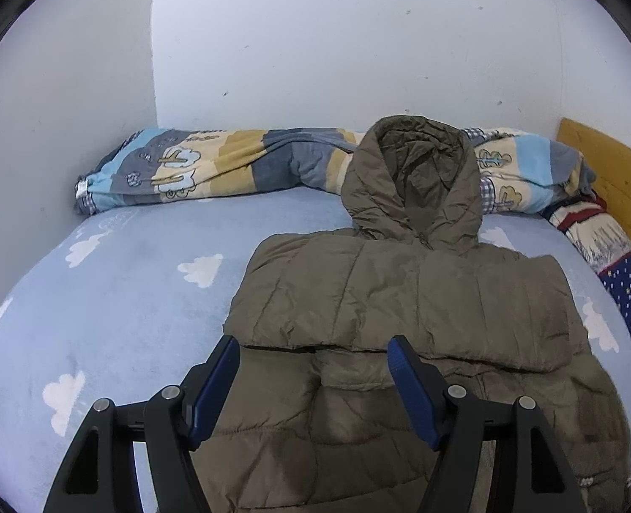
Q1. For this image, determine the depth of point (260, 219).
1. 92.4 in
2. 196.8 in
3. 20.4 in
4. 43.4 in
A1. 3

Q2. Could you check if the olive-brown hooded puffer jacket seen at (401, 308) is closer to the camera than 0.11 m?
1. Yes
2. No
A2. 2

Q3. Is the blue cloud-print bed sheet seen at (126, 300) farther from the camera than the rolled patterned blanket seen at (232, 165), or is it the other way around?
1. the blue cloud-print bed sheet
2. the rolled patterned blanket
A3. 2

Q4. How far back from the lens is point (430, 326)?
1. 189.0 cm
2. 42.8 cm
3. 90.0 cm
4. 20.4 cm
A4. 4

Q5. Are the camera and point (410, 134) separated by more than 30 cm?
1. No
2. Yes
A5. 2

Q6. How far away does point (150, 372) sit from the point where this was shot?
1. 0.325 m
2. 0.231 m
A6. 2

